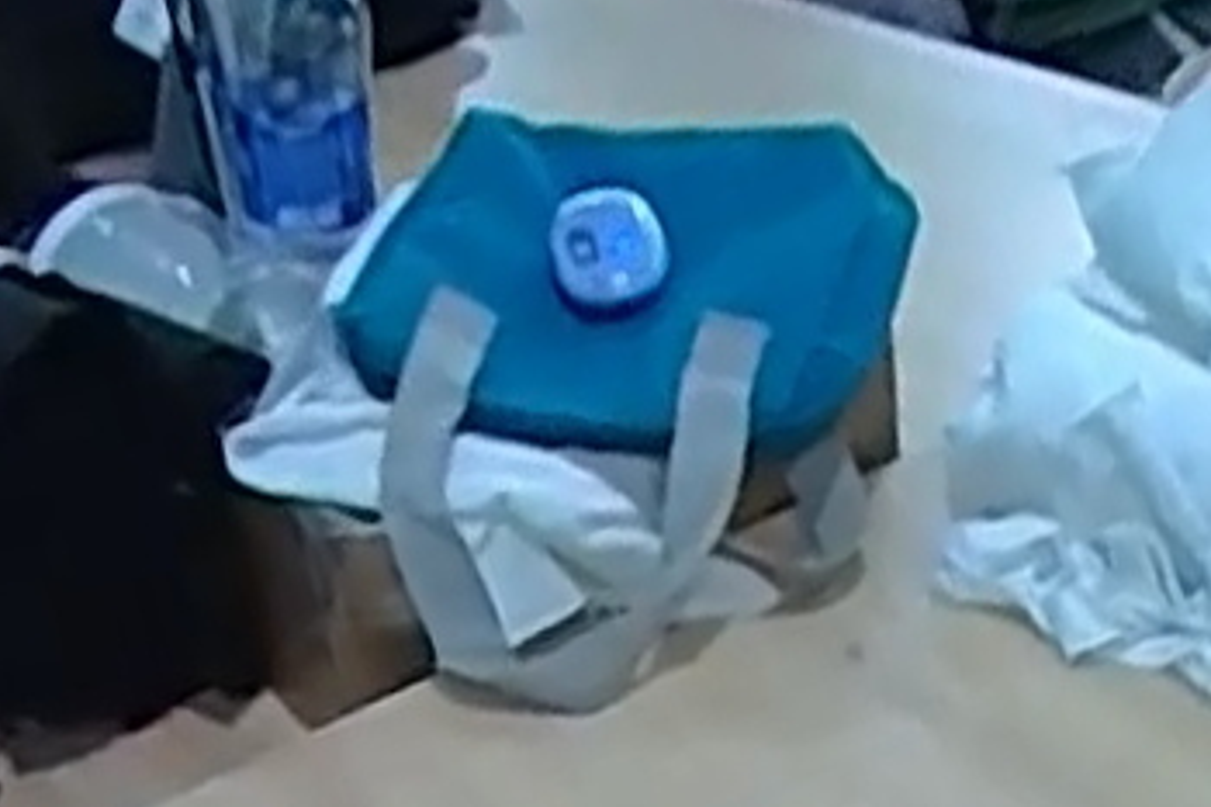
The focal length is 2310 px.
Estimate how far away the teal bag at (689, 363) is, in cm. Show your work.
Edges: (590, 123), (590, 710)
True size: about 21.4 cm
Apparent size = 710 - 123 = 587 px
Depth = focal length * true size / apparent size = 2310 * 21.4 / 587 = 84.2 cm
